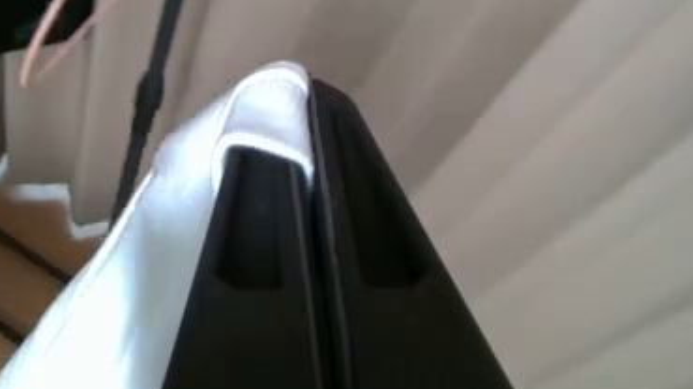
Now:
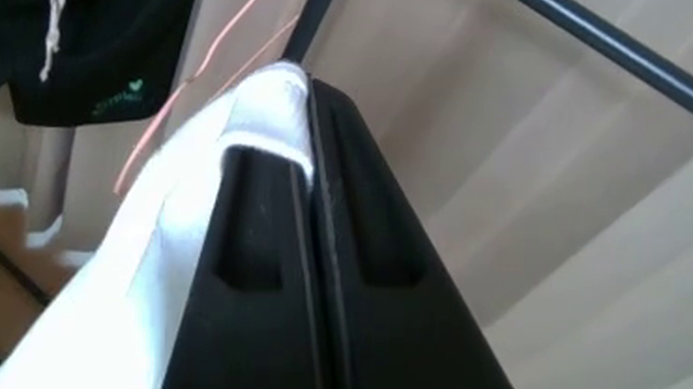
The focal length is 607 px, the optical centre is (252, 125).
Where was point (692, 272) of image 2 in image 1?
[588, 119]
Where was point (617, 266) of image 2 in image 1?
[523, 123]
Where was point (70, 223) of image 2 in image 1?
[16, 157]
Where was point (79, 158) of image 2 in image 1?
[13, 88]
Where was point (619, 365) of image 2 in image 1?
[535, 218]
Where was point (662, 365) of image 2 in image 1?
[571, 212]
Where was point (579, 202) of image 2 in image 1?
[484, 66]
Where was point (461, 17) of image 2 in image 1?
out of view
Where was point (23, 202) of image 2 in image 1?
out of view
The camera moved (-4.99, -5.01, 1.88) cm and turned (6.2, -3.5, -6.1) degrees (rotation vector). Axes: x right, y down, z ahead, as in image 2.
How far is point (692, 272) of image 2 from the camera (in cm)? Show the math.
Match in image 1: (588, 119)
Lens distortion: too large to triangulate
Estimated depth ~ 64.5 cm
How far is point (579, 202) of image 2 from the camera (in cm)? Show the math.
Match in image 1: (484, 66)
Lens distortion: small
Without the rotation = (484, 66) rotated by (-6.2, 3.5, 6.1) degrees = (528, 159)
Parallax in x = 528 - 579 = -51 px
Pixels from centre = 528 - 252 = 276 px
Depth = (focal length * move right - pixels from centre * move ahead) / parallax = (607 * (-4.99) - 276 * 1.88) / (-51) = (-3028.93 - 518.88) / (-51) = -3547.81 / (-51) = 69.6 cm
